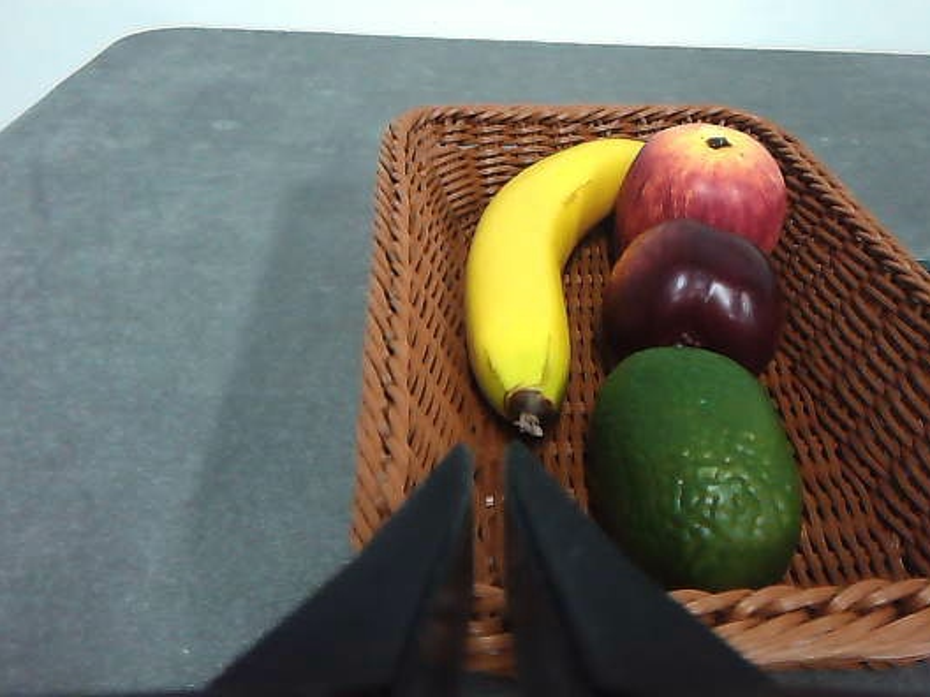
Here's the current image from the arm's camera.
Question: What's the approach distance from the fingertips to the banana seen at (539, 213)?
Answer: 0.22 metres from the fingertips.

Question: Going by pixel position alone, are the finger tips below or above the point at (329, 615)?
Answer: In the picture, the finger tips are above the point at (329, 615).

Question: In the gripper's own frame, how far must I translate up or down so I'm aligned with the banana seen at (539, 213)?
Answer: Move the gripper 0.02 metres down.

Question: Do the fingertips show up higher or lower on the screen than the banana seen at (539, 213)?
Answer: In the camera image, the fingertips appear lower than the banana seen at (539, 213).

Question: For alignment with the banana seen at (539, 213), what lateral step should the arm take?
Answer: 0.02 metres right, roughly.

